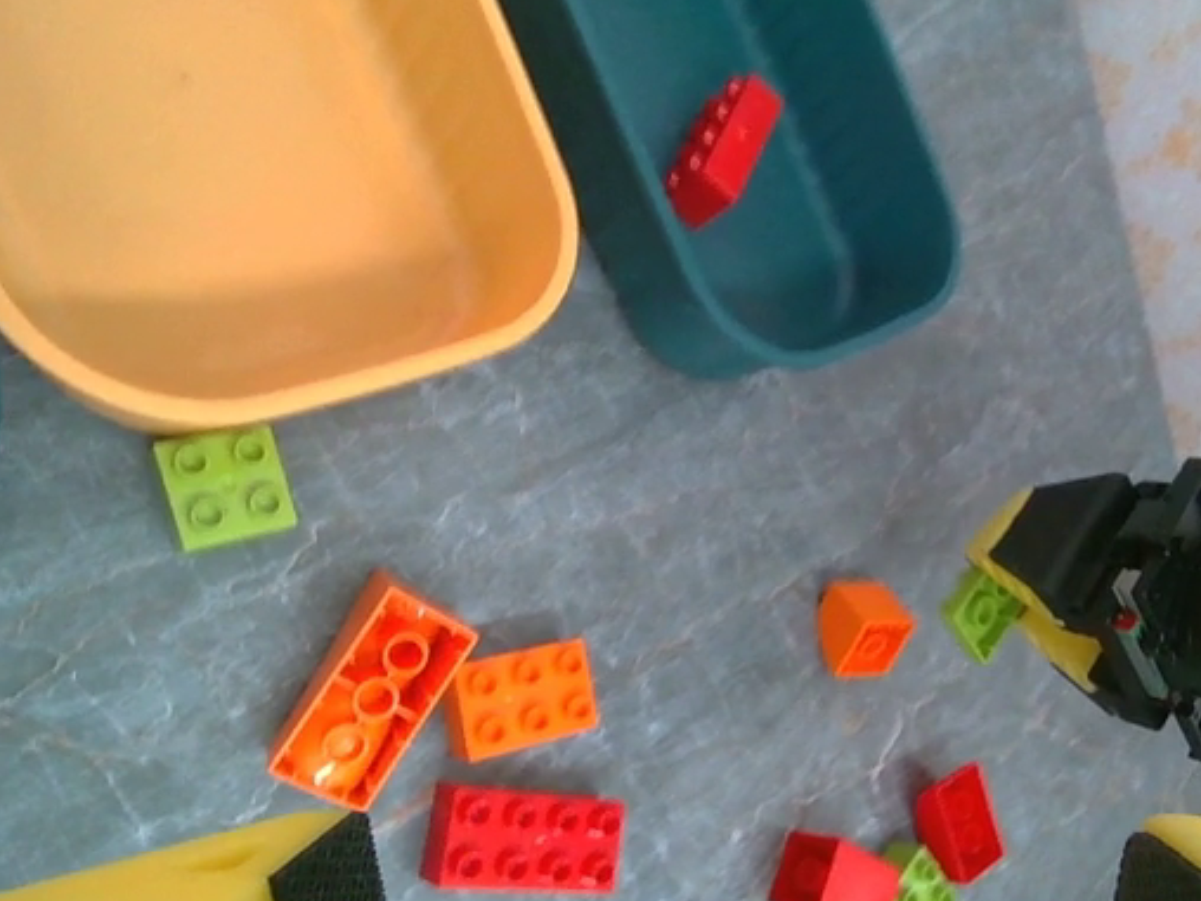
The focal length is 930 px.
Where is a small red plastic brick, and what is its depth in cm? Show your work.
Location: (953, 812)
Endpoints: (943, 779), (973, 878)
Span in the image = √((973 − 943)² + (878 − 779)²) = 103 px
Real span ≈ 4.8 cm
Distance from the camera = focal length × real span / span in the image = 930 × 4.8 / 103 = 43.3 cm
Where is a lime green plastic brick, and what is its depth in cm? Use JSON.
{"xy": [223, 476], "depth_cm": 27.2}
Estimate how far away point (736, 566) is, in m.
0.402
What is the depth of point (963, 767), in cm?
43.2
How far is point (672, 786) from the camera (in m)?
0.367
